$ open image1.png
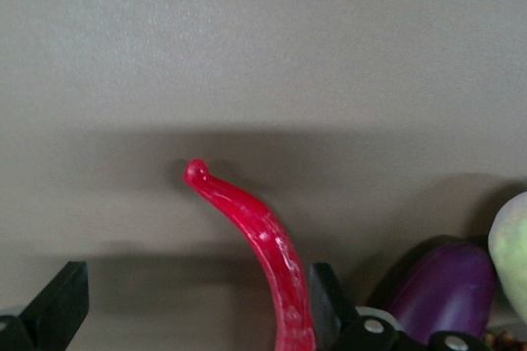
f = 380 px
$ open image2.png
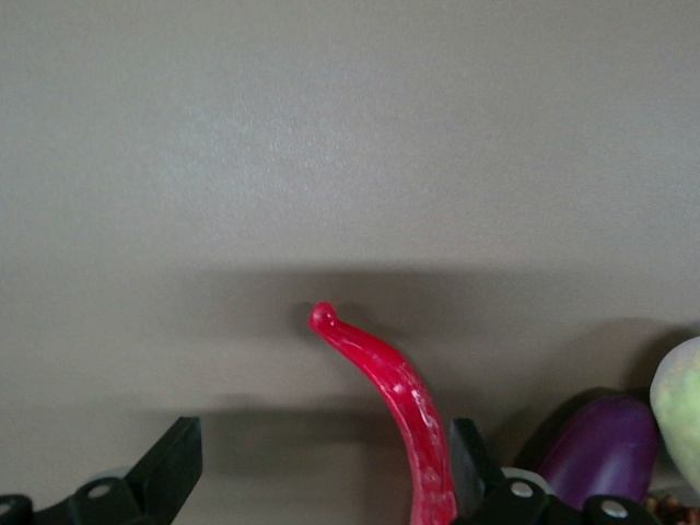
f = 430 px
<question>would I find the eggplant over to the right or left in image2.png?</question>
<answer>Right.</answer>
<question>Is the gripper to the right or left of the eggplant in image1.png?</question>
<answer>Left.</answer>
